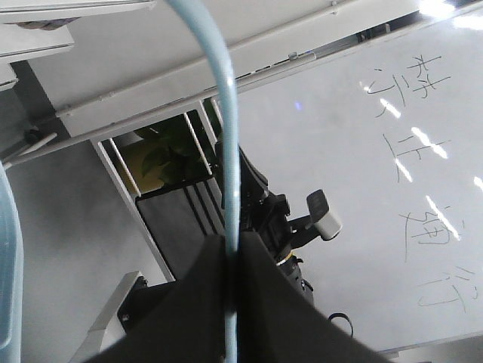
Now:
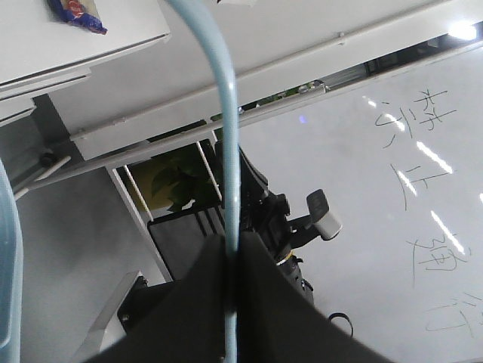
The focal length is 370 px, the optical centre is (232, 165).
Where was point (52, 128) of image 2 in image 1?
[37, 103]
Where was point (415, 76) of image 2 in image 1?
[408, 41]
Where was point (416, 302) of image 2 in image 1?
[408, 276]
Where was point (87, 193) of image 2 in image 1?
[76, 172]
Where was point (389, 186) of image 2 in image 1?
[382, 157]
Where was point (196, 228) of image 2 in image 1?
[185, 203]
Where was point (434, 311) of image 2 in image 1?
[427, 286]
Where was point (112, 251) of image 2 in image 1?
[102, 232]
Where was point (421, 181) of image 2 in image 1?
[414, 151]
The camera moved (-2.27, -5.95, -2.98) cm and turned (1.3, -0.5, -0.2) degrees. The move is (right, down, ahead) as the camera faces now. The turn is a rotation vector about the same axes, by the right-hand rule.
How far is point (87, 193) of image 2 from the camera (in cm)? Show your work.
Same point in image 1: (76, 172)
Lens distortion: small
Corrected for the turn = (76, 172) rotated by (-1.3, 0.5, 0.2) degrees = (80, 180)
Parallax in y = 180 - 193 = -13 px
Pixels from centre = 180 - 165 = 15 px
Depth = (focal length × move down - pixels from centre × move ahead) / parallax = (370 × (-5.95) - 15 × (-2.98)) / (-13) = (-2201.5 - (-44.7)) / (-13) = -2156.8 / (-13) = 165.9 cm
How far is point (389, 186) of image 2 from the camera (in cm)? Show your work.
Same point in image 1: (382, 157)
Lens distortion: small
Corrected for the turn = (382, 157) rotated by (-1.3, 0.5, 0.2) degrees = (386, 166)
Parallax in y = 166 - 186 = -20 px
Pixels from centre = 166 - 165 = 1 px
Depth = (focal length × move down - pixels from centre × move ahead) / parallax = (370 × (-5.95) - 1 × (-2.98)) / (-20) = (-2201.5 - (-2.98)) / (-20) = -2198.52 / (-20) = 109.9 cm
